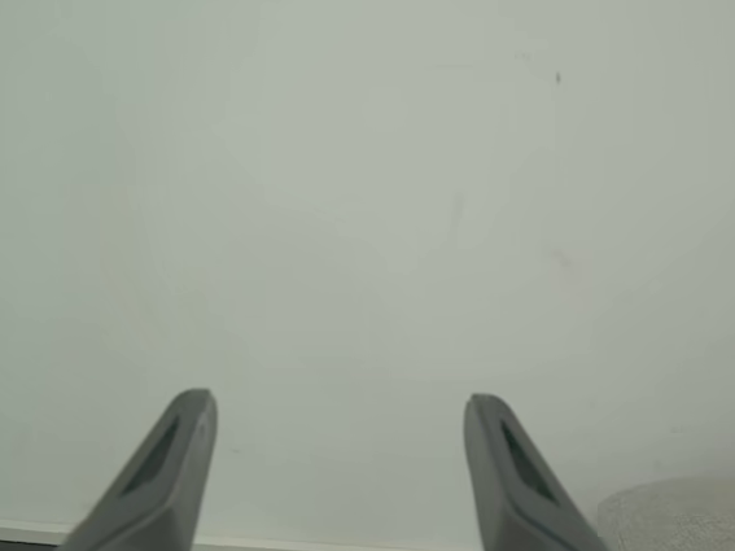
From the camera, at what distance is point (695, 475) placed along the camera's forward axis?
0.666 m

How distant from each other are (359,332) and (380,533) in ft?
0.861

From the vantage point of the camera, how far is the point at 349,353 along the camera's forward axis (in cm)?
67.4

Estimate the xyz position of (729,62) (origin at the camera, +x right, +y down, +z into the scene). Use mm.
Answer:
(303, -177, 565)

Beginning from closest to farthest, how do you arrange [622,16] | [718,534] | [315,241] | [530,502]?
[530,502] < [718,534] < [622,16] < [315,241]

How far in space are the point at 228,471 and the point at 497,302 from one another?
14.64 inches

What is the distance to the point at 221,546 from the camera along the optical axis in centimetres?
75.6

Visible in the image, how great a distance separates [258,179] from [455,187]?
0.190m

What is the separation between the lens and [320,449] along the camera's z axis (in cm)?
70.9

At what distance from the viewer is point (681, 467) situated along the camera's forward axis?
2.187 ft

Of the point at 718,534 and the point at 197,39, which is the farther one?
the point at 197,39

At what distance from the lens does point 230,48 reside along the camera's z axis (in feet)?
1.997

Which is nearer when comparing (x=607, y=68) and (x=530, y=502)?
(x=530, y=502)

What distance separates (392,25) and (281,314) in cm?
29.2

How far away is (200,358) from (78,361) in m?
0.147

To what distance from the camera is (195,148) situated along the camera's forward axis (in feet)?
2.081

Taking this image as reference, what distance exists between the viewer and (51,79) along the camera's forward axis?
2.080 ft

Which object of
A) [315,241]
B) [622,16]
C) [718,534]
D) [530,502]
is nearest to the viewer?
[530,502]

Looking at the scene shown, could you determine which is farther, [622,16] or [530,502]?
[622,16]

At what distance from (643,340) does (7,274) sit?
2.229ft

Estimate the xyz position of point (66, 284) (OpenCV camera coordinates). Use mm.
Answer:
(-330, 10, 688)

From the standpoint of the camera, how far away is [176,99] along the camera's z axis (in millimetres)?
625

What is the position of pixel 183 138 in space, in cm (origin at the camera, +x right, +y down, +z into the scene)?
(-17.9, -13.1, 63.3)
